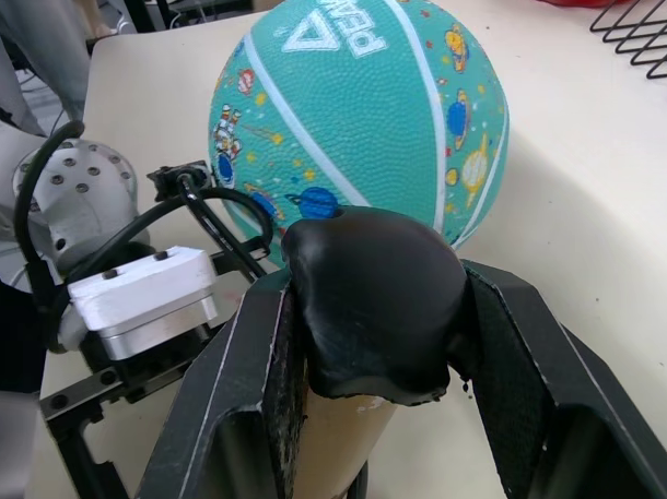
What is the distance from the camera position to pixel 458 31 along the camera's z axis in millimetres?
198

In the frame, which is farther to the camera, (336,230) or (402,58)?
(402,58)

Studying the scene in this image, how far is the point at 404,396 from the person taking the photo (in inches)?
3.03

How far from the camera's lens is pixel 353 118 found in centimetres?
17.6

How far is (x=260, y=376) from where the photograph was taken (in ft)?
0.199

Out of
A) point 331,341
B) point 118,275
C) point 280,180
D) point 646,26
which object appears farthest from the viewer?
point 646,26

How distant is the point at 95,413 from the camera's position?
175mm

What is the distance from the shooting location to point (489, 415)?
0.075 meters

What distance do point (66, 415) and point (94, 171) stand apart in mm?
132

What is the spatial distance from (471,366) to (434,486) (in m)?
0.159

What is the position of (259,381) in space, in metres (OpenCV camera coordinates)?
(-0.010, 0.019, 0.060)

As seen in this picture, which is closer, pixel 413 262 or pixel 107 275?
pixel 413 262

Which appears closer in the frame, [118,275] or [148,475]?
[148,475]

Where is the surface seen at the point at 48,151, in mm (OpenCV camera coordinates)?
(-139, -48, 207)

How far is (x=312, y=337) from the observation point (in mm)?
75

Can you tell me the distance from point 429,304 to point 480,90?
154 mm

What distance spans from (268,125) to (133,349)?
0.347 feet

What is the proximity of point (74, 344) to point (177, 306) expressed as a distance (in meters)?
0.058

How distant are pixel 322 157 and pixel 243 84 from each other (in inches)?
2.07

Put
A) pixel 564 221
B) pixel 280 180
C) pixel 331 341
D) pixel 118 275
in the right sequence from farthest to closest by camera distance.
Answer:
pixel 564 221
pixel 280 180
pixel 118 275
pixel 331 341

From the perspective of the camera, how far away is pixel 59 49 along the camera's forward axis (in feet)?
3.366

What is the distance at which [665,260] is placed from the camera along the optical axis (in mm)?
277

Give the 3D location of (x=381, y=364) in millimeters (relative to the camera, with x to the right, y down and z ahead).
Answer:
(8, 20, 75)
